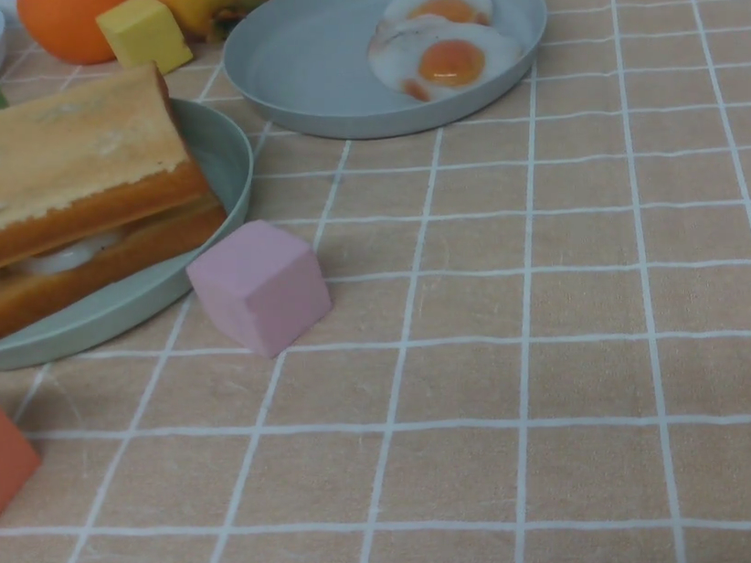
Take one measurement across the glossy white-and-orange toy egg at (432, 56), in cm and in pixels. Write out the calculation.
Actual size ~ 7.6 cm
Edges: (377, 78), (499, 31)
Size in pixels = sqrt((499 - 377)**2 + (78 - 31)**2) = 131 px
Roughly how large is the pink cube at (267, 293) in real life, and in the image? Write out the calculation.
Actual size ~ 4.8 cm
Edges: (225, 237), (299, 335)
Size in pixels = sqrt((299 - 225)**2 + (335 - 237)**2) = 123 px
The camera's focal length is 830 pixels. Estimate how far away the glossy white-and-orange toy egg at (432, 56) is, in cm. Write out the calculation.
Depth = focal length * actual size / size in pixels = 830 * 7.6 / 131 = 48.2 cm
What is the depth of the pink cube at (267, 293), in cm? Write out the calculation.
Depth = focal length * actual size / size in pixels = 830 * 4.8 / 123 = 32.4 cm
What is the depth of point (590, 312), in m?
0.325
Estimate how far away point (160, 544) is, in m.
0.271
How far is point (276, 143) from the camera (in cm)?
44.5
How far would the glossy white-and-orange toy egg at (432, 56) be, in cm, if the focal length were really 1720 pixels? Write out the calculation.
Depth = focal length * actual size / size in pixels = 1720 * 7.6 / 131 = 99.8 cm
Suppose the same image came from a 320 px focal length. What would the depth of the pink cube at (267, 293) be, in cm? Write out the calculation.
Depth = focal length * actual size / size in pixels = 320 * 4.8 / 123 = 12.5 cm
